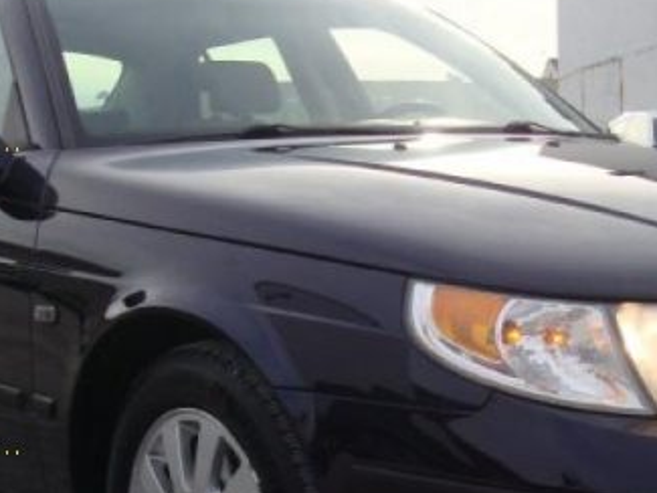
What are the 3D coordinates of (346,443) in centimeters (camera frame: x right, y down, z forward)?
(3, 30, 204)

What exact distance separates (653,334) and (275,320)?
2.01 feet

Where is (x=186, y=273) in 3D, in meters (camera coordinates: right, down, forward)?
(-0.25, 0.05, 2.38)

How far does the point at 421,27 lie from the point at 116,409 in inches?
61.4

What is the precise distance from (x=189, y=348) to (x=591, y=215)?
736mm

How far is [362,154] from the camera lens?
2751mm

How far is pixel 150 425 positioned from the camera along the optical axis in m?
2.48

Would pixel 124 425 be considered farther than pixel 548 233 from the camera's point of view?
Yes

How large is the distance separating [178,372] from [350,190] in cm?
44

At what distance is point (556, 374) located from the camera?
1913 mm

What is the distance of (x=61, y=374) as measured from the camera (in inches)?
106

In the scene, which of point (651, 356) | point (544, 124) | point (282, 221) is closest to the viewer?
point (651, 356)

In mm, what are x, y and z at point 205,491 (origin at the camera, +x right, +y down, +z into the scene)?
(-217, 432, 2362)

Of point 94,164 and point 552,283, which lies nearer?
point 552,283

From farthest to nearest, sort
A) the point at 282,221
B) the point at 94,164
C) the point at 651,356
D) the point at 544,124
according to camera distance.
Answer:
the point at 544,124
the point at 94,164
the point at 282,221
the point at 651,356

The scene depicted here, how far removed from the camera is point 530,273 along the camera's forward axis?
6.51ft

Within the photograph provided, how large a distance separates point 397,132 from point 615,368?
4.28 feet

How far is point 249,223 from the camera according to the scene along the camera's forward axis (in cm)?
233

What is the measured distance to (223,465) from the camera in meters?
2.33

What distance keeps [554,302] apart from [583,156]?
0.98 metres

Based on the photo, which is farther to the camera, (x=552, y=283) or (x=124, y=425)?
(x=124, y=425)

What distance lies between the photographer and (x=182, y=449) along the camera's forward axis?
241 centimetres

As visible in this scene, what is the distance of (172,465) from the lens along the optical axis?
2.44 metres
